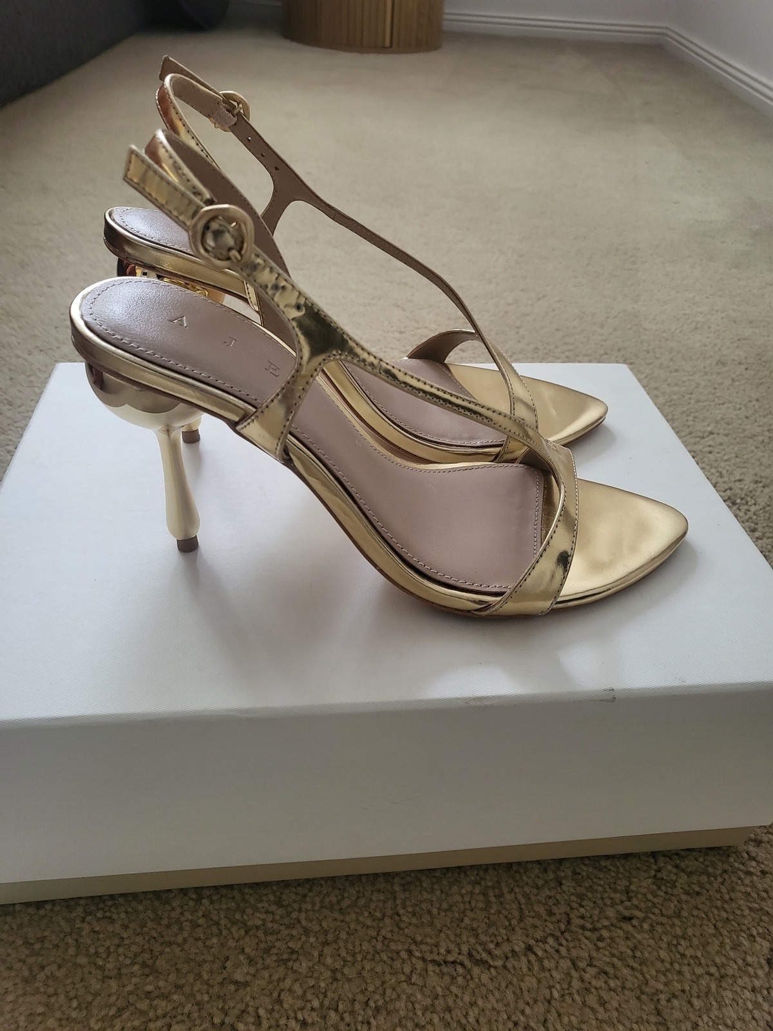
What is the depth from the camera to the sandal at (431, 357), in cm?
34.2
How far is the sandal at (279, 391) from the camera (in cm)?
26.6
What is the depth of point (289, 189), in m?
0.300
